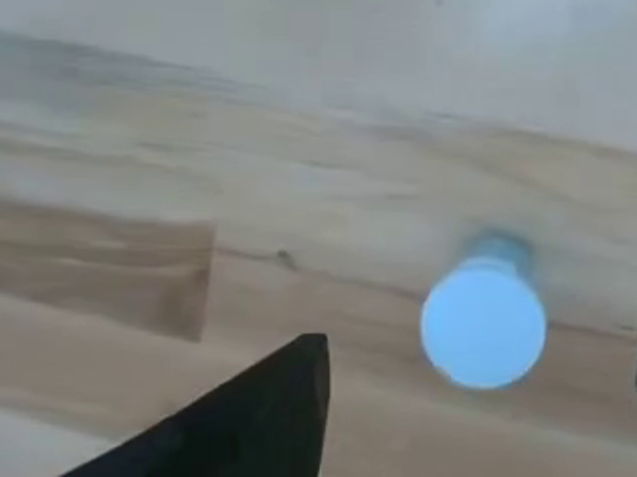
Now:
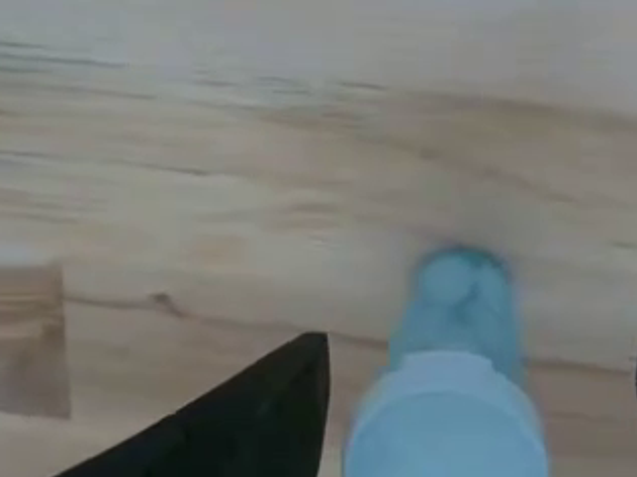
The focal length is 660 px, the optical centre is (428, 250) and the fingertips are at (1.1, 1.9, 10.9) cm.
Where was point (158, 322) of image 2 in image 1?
[278, 272]
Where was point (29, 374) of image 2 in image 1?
[177, 305]
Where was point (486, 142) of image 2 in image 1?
[522, 160]
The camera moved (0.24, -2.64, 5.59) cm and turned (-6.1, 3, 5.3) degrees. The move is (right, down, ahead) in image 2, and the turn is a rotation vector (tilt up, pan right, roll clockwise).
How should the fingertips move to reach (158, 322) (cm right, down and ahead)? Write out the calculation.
Match in image 1: (278, 272)
Lens distortion: small
With the camera's turn undone = (278, 272) rotated by (6.1, -3, -5.3) degrees = (240, 217)
Shift in y = 217 - 322 = -105 px
Pixels from centre = 217 - 250 = -33 px
Depth = (focal length × move down - pixels from centre × move ahead) / shift = (660 × (-2.64) - (-33) × 5.59) / (-105) = (-1742.4 - (-184.47)) / (-105) = -1557.93 / (-105) = 14.8 cm
Right of the camera = (x - centre x) × depth / focal length = (158 - 428) × 14.8 / 660 = -6.1 cm
Down from the camera = (y - centre y) × depth / focal length = (322 - 250) × 14.8 / 660 = 1.6 cm
From the fingertips = (right, down, depth) - fingertips = (-6.1, 1.6, 14.8) - (1.1, 1.9, 10.9) = (-7.2, -0.3, 3.9) cm
Between the fingers? no
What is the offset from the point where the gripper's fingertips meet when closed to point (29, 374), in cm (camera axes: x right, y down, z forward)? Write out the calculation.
Match in image 1: (177, 305)
Lens distortion: small
With the camera's turn undone = (177, 305) rotated by (6.1, -3, -5.3) degrees = (141, 260)
Shift in y = 260 - 374 = -114 px
Pixels from centre = 260 - 250 = 10 px
Depth = (focal length × move down - pixels from centre × move ahead) / shift = (660 × (-2.64) - 10 × 5.59) / (-114) = (-1742.4 - 55.9) / (-114) = -1798.3 / (-114) = 15.8 cm
Right of the camera ≈ -9.7 cm
Down from the camera ≈ 3.0 cm
From the fingertips = (right, down, depth) - fingertips = (-9.7, 3.0, 15.8) - (1.1, 1.9, 10.9) = (-10.8, 1.1, 4.9) cm
Between the fingers? no
